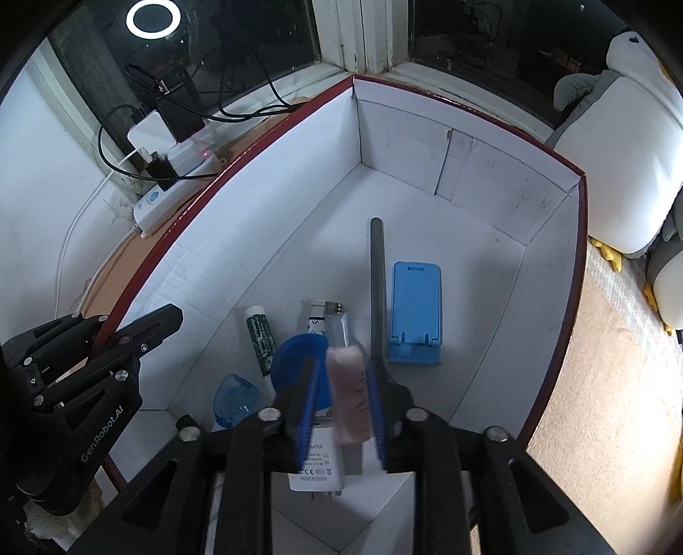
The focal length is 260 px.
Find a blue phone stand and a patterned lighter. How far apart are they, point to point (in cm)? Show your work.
Blue phone stand: pixel (416, 312), depth ≈ 18.2 cm
Patterned lighter: pixel (321, 318), depth ≈ 18.2 cm
Difference in the image plane ≈ 6.8 cm
Depth difference = 18.2 - 18.2 = 0.0 cm
Distance = √(difference in the image plane² + depth difference²) = √(6.8² + 0.0²) = 6.8 cm
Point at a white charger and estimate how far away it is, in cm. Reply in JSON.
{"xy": [318, 465], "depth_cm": 13.2}
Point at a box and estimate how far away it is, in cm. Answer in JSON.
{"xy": [551, 295], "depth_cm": 10.5}
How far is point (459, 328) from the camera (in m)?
0.179
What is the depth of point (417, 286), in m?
0.189
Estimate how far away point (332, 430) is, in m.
0.135
